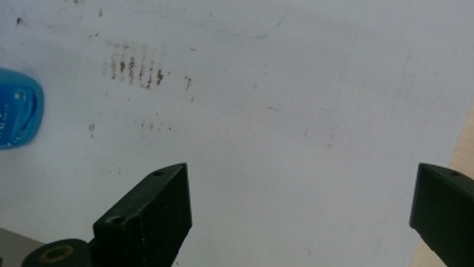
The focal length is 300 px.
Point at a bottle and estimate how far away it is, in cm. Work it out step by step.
Pixel: (8, 108)
Endpoints: (14, 71), (14, 147)
Apparent size = 147 - 71 = 76 px
Physical size ~ 8.4 cm
Depth = focal length * physical size / apparent size = 300 * 8.4 / 76 = 33.2 cm
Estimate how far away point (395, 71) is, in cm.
28.2
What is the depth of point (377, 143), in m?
0.29
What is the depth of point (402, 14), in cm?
27.5
